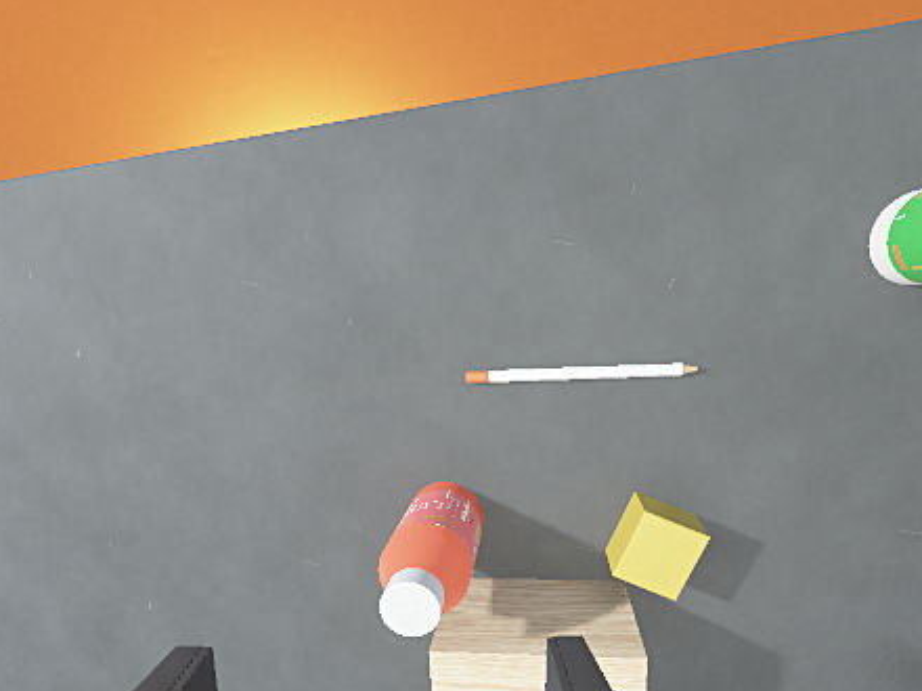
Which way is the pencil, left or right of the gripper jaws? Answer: Right
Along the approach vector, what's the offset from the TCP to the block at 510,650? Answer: 0.131 m
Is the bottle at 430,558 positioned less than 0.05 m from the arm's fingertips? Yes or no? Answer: No
